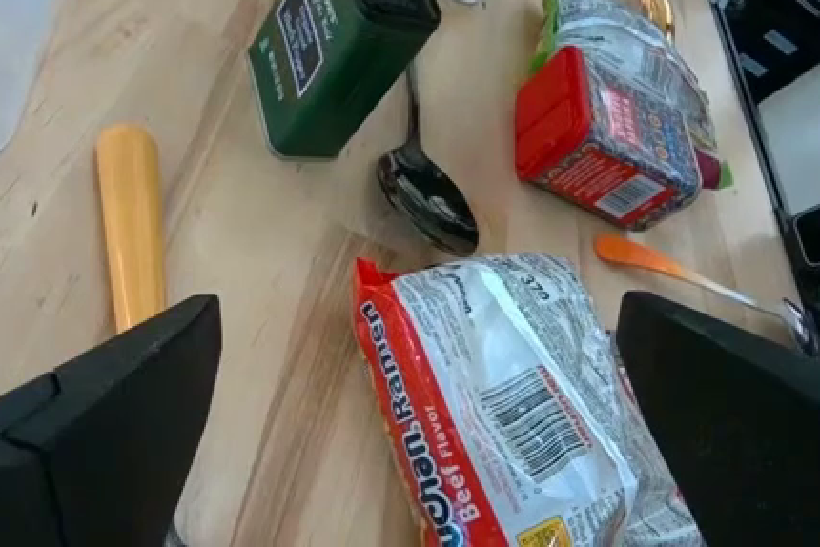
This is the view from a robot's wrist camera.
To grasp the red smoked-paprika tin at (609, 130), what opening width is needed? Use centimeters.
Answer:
Around 6.9 cm
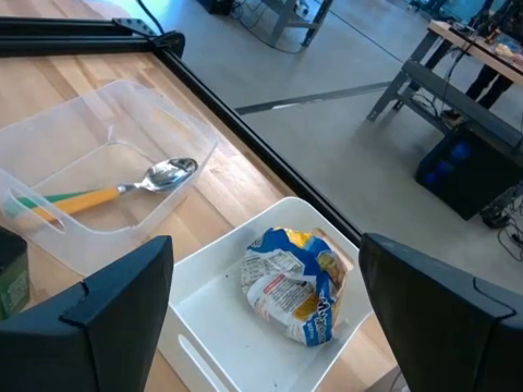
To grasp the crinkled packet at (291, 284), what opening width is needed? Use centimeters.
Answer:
Around 8.8 cm
